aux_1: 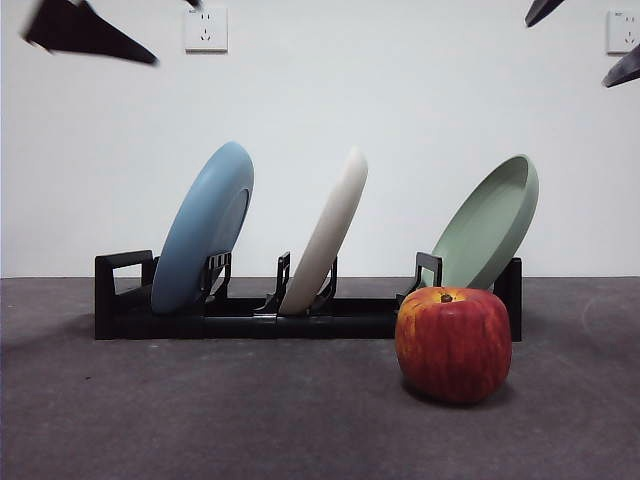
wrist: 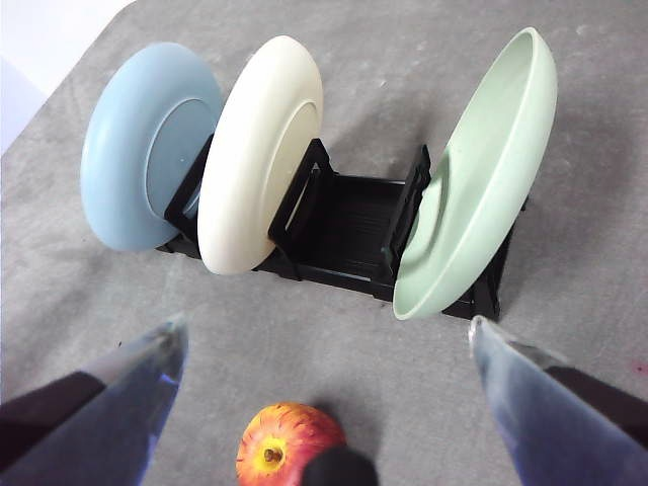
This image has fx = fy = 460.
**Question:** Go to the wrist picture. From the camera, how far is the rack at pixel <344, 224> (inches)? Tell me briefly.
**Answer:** Around 17.5 inches.

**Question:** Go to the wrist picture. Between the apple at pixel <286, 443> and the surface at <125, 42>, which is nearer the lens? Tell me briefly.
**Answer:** Looks like the apple at pixel <286, 443>.

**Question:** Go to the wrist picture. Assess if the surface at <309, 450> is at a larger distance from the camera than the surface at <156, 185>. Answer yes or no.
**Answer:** no

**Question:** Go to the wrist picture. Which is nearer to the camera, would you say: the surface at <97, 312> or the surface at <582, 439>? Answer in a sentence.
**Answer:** I'd say the surface at <582, 439>.

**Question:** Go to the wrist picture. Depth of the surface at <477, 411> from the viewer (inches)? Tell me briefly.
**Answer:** Looks like 12.7 inches.

